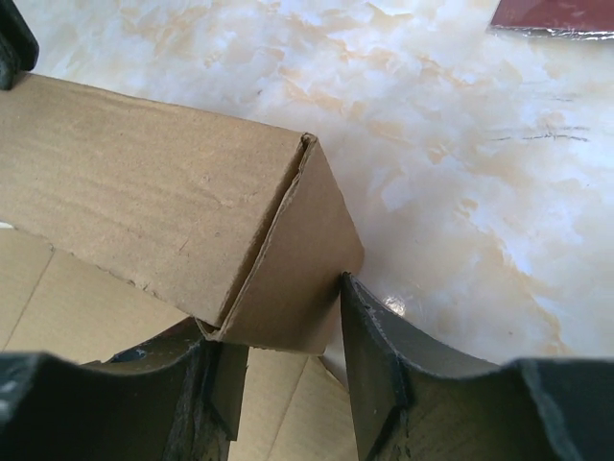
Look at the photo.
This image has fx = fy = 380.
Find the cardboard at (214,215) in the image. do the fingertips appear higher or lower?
lower
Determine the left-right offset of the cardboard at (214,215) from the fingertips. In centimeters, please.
left: 1.8 centimeters
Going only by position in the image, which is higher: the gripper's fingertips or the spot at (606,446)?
the gripper's fingertips
